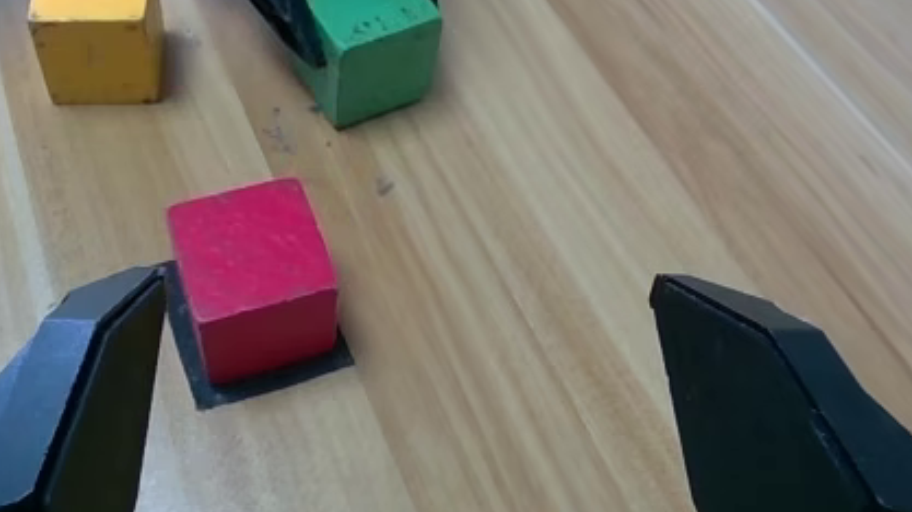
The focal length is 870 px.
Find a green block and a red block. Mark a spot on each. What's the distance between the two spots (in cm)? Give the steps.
Green block: pixel (377, 20), depth ≈ 29.6 cm
Red block: pixel (250, 248), depth ≈ 24.1 cm
Offset in the image plane ≈ 8.7 cm
Depth offset = 29.6 - 24.1 = 5.5 cm
Straight-line distance = sqrt(offset in the image plane^2 + depth offset^2) = sqrt(8.7^2 + 5.5^2) = 10.3 cm
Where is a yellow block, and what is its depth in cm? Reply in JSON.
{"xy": [95, 7], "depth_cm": 28.5}
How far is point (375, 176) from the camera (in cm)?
30.8
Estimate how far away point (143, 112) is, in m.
0.315
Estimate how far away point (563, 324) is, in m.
0.276
